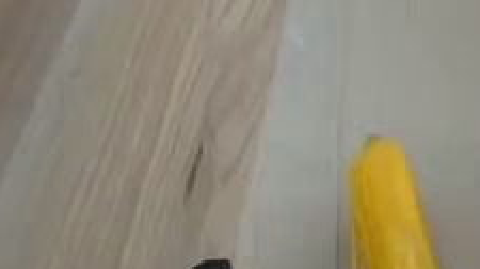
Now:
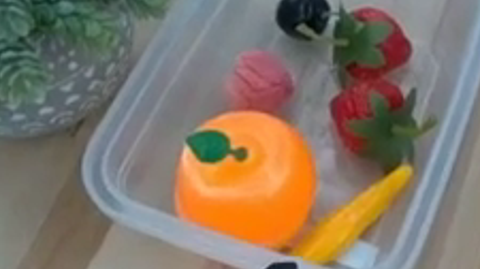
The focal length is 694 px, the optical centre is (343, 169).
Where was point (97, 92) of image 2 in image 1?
out of view
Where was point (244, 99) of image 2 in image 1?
out of view
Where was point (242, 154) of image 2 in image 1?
out of view
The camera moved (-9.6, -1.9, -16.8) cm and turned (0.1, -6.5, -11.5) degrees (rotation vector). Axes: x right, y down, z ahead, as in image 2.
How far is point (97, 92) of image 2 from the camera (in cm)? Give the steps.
Match in image 1: out of view, so can't triangulate
Depth ≈ 29.3 cm
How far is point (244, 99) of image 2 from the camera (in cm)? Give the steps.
Match in image 1: out of view, so can't triangulate
Depth ≈ 29.4 cm
